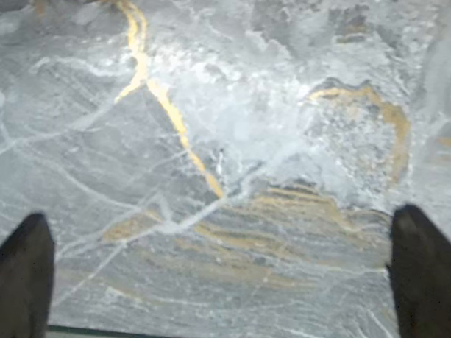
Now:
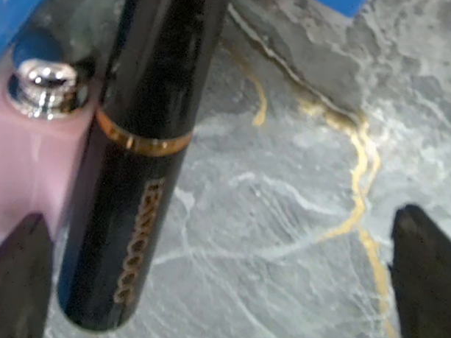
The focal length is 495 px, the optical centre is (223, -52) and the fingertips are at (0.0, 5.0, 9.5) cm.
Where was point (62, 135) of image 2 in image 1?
out of view
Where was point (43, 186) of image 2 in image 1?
out of view
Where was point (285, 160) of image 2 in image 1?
[71, 39]
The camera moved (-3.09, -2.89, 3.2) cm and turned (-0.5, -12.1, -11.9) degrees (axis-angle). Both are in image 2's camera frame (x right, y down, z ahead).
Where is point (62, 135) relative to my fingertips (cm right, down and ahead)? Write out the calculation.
Match in image 1: out of view, so can't triangulate
Depth by eye ≈ 9.2 cm
Right of the camera ≈ -3.0 cm
Down from the camera ≈ 3.3 cm
Offset = (right, down, depth) - fingertips = (-3.0, 3.3, 9.2) - (0.0, 5.0, 9.5) = (-3.0, -1.7, -0.3) cm
Between the fingers? maybe
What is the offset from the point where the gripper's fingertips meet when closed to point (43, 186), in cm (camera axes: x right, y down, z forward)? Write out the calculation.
Match in image 1: out of view, so can't triangulate
Depth by eye ≈ 9.5 cm
Right of the camera ≈ -3.4 cm
Down from the camera ≈ 4.3 cm
Offset = (right, down, depth) - fingertips = (-3.4, 4.3, 9.5) - (0.0, 5.0, 9.5) = (-3.4, -0.7, 0.0) cm
Between the fingers? maybe
